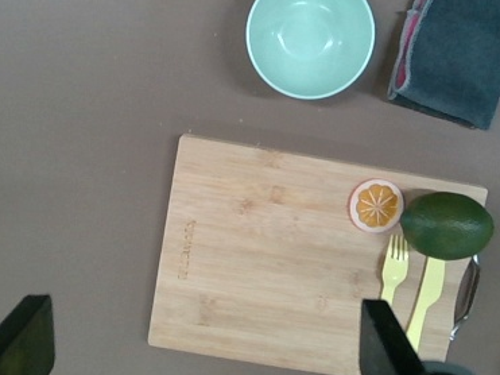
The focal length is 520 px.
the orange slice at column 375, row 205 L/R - Right.
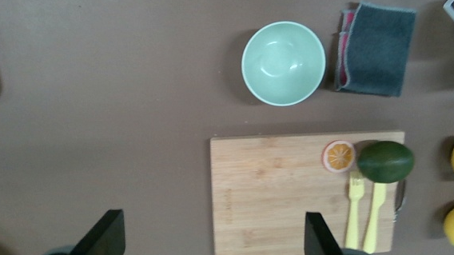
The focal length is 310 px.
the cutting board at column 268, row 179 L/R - Right.
